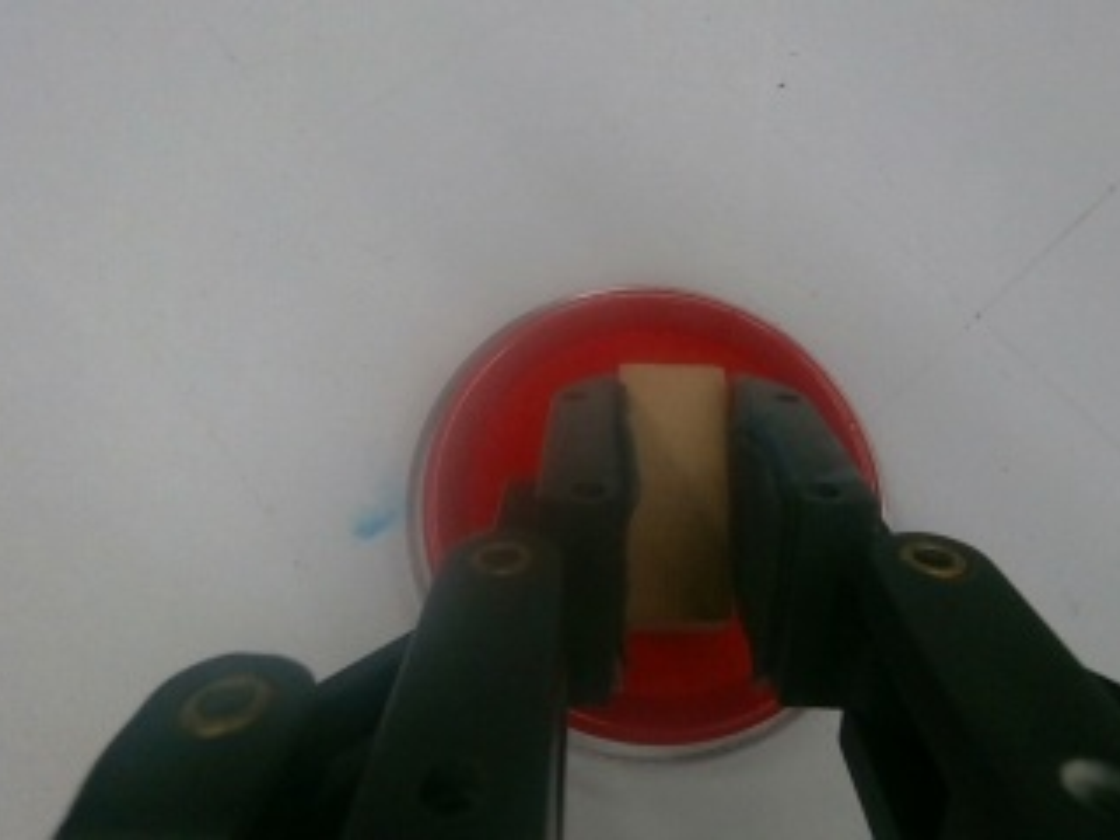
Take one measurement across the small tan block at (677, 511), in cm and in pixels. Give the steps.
Physical size ≈ 3.6 cm
Endpoints: (675, 365), (679, 631)
Size in the image = √((679 - 675)² + (631 - 365)²) = 266 px
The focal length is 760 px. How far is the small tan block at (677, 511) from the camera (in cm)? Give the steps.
Distance from the camera = focal length × physical size / size in the image = 760 × 3.6 / 266 = 10.3 cm
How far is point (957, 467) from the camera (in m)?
0.149
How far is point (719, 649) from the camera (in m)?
0.108
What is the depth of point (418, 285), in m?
0.150
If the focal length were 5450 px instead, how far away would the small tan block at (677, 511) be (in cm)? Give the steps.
Distance from the camera = focal length × physical size / size in the image = 5450 × 3.6 / 266 = 73.8 cm
